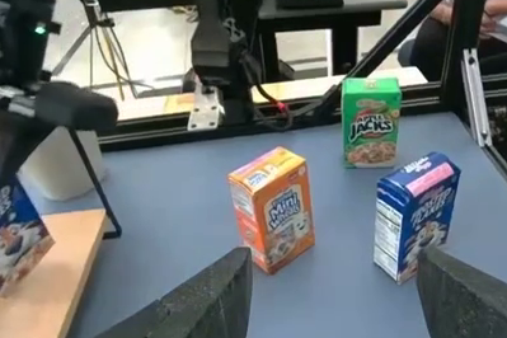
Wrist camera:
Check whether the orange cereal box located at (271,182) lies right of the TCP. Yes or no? no
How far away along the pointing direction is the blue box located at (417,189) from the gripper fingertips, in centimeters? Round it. In the pointing direction, the distance still to close between the jaws and the blue box located at (417,189) is 25 cm.
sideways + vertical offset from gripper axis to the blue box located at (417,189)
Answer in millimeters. The sideways and vertical offset from the gripper's axis to the blue box located at (417,189) is 95 mm right and 67 mm down.
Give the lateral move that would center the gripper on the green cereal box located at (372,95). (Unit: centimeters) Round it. The lateral shift required before the jaws line up with the green cereal box located at (372,95) is 8 cm right.
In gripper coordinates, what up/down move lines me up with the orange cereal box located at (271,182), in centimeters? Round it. The up/down offset of the orange cereal box located at (271,182) from the tool axis, in the gripper's frame, is 7 cm down.
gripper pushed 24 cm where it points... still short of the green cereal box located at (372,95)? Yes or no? yes
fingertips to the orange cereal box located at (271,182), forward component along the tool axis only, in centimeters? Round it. Along the gripper's pointing direction, the orange cereal box located at (271,182) lies ahead of the fingertips by 28 cm.
